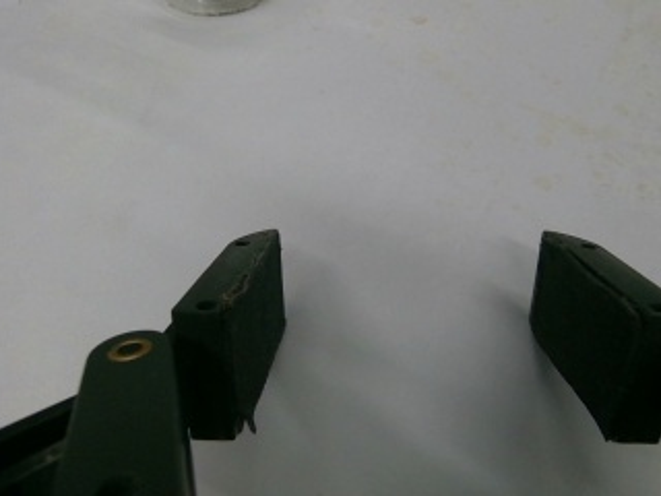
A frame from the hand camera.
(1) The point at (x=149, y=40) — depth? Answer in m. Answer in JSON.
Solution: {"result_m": 0.166}
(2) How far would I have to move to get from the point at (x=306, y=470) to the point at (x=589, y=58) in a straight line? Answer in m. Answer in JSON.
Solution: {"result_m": 0.156}
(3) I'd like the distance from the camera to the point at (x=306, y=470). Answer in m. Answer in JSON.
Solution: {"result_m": 0.093}
